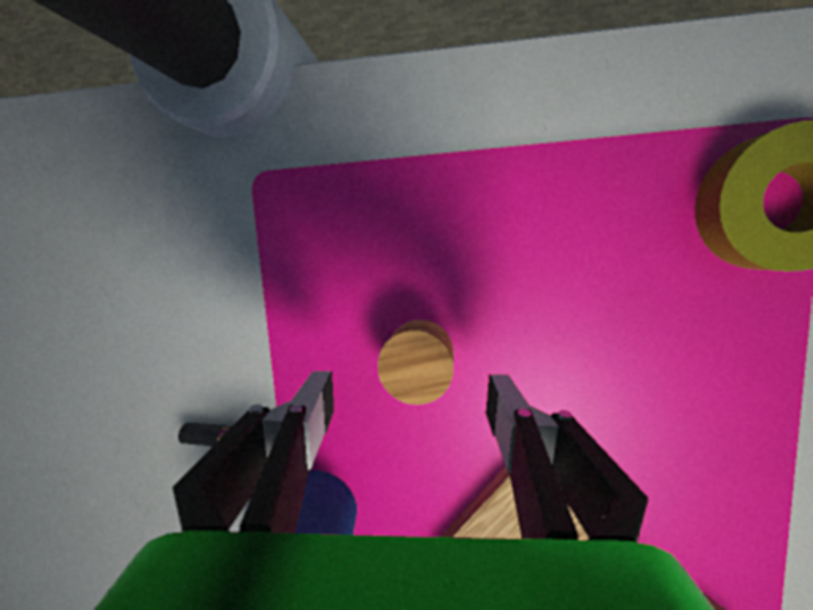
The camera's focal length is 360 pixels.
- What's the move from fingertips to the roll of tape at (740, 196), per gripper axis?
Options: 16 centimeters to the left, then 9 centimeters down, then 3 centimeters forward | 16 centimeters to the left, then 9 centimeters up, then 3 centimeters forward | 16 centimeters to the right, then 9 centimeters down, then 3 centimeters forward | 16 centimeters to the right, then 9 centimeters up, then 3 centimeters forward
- 16 centimeters to the right, then 9 centimeters up, then 3 centimeters forward
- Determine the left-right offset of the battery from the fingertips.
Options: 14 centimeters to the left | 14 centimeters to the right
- 14 centimeters to the left
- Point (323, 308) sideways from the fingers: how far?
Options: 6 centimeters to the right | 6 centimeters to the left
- 6 centimeters to the left
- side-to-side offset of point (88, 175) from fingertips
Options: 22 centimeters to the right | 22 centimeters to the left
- 22 centimeters to the left
